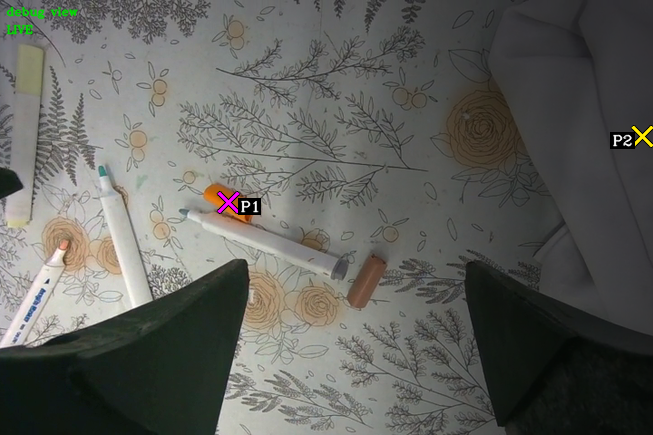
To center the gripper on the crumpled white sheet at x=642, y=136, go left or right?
Right
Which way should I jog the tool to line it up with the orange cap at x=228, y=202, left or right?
Left
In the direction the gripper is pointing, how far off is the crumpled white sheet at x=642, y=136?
~2.4 in
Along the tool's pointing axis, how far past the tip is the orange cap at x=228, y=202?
~3.0 in
